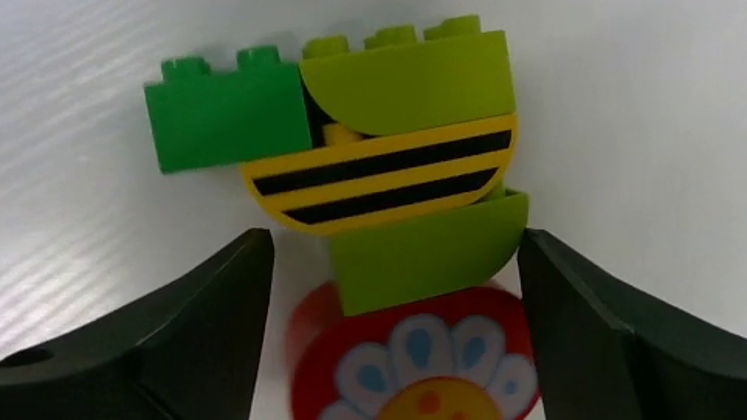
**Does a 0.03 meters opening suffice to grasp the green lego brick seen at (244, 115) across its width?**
Yes

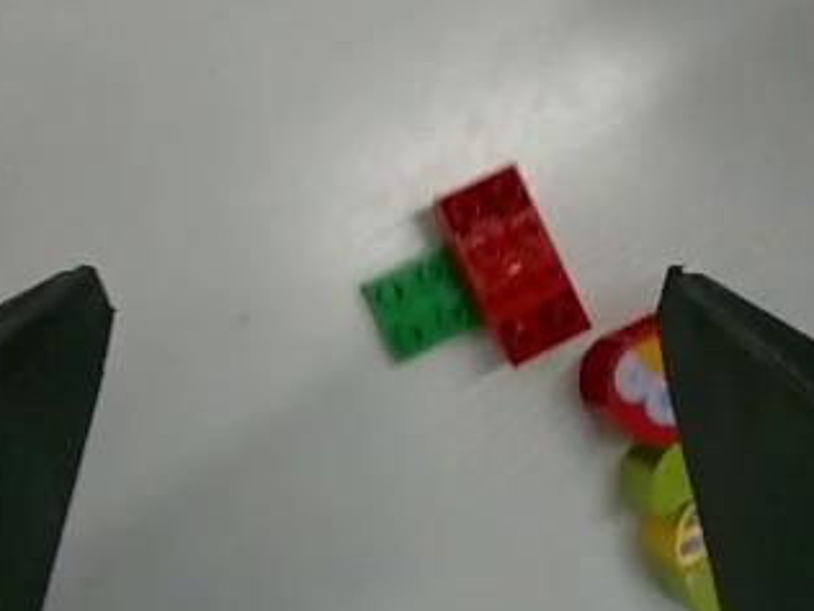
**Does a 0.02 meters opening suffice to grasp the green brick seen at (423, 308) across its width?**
No

